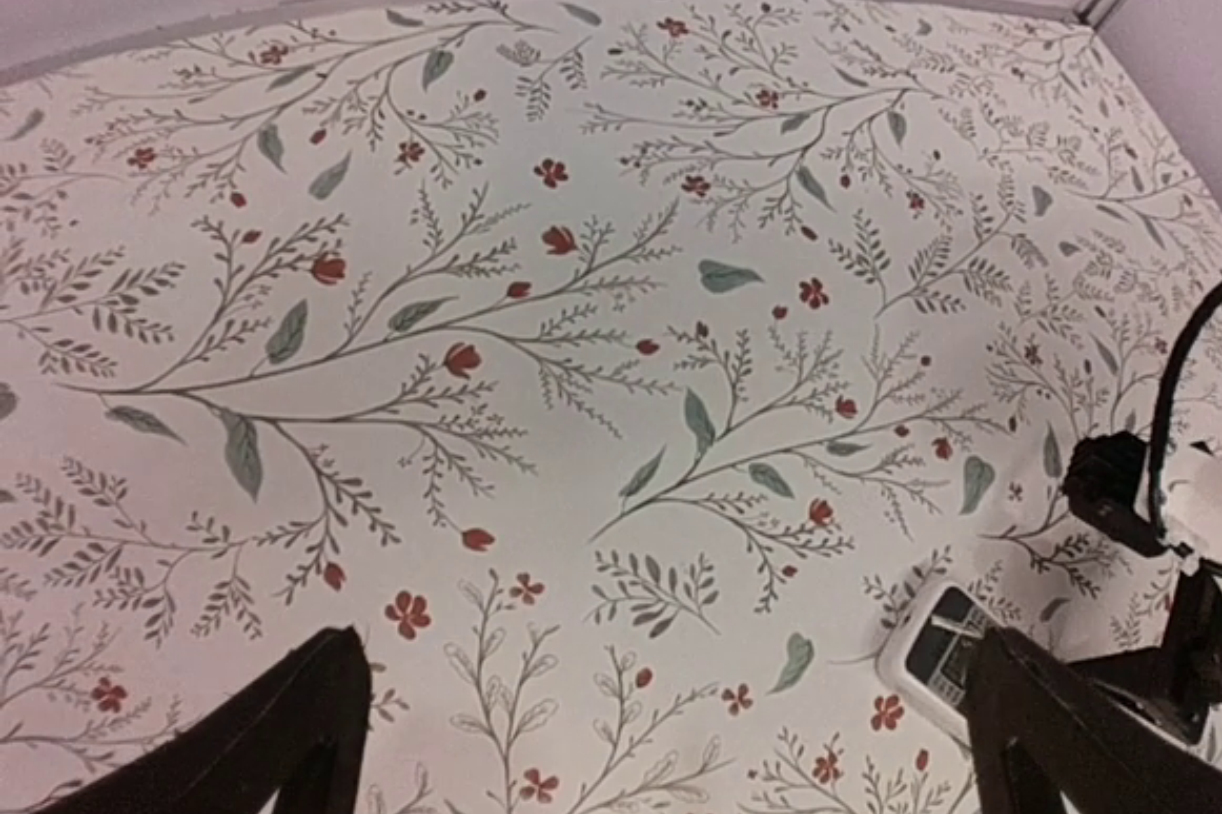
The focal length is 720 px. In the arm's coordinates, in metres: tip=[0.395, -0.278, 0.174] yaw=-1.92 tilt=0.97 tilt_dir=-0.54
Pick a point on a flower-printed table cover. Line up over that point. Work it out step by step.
Flower-printed table cover: pixel (585, 350)
Spot straight below the gripper: (544, 678)
Offset right in the image ≈ 0.010 m
Offset up in the image ≈ 0.137 m
Image right, in the arm's axes = (cos(yaw), sin(yaw)) = (cos(-1.92), sin(-1.92)) = (-0.342, -0.940)
Image up, in the arm's axes = (-sin(yaw), cos(yaw)) = (0.940, -0.342)
Move = offset right × image right + offset up × image up = 0.010 × (-0.342, -0.940) + 0.137 × (0.940, -0.342) = (0.125, -0.056) m
New position = tip + move = (0.395, -0.278) + (0.125, -0.056) = (0.520, -0.334) m
Length of the move = √(0.125² + (-0.056)²) = 0.137 m
Lined up before moving (within 0.02 m)? 0.137 ≥ 0.02, so no
